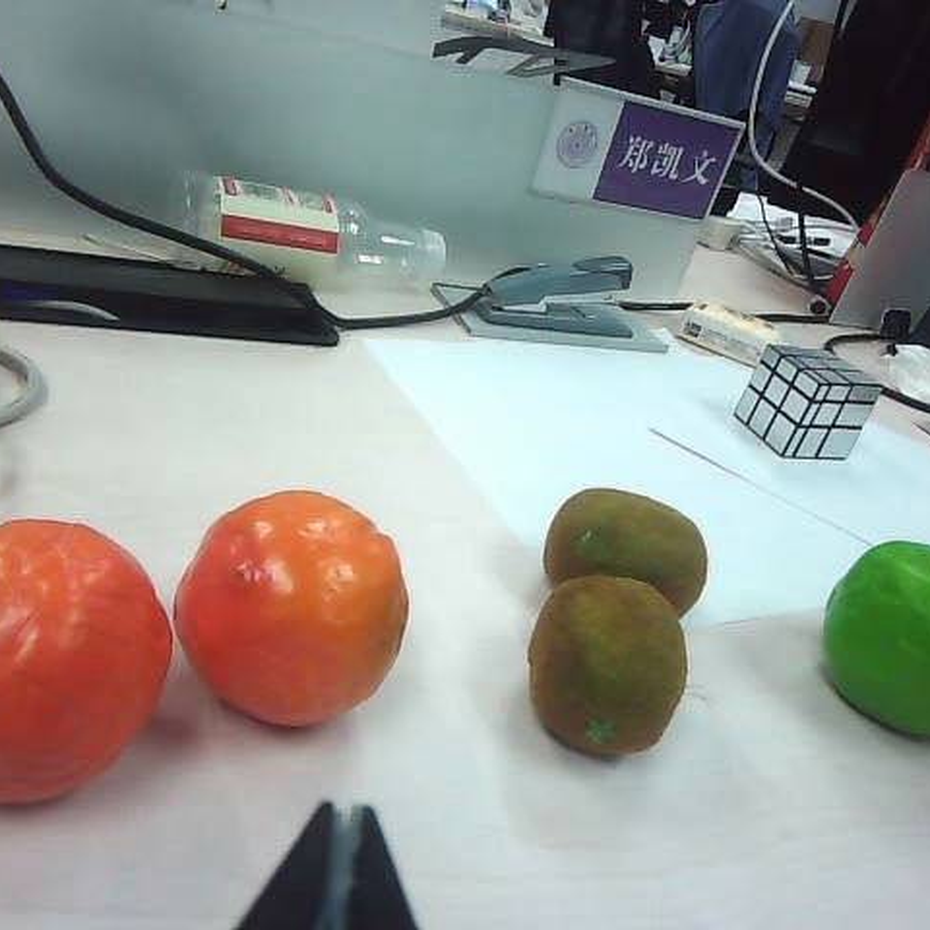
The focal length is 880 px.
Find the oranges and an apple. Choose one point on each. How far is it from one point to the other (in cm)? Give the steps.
Oranges: pixel (22, 657), depth ≈ 22.3 cm
Apple: pixel (927, 636), depth ≈ 35.0 cm
Gap across the image ≈ 30.0 cm
Depth gap = 35.0 - 22.3 = 12.7 cm
Straight-line distance = √(gap across the image² + depth gap²) = √(30.0² + 12.7²) = 32.6 cm
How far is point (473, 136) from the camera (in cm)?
68.3
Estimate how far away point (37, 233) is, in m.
0.620
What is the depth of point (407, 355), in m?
0.597
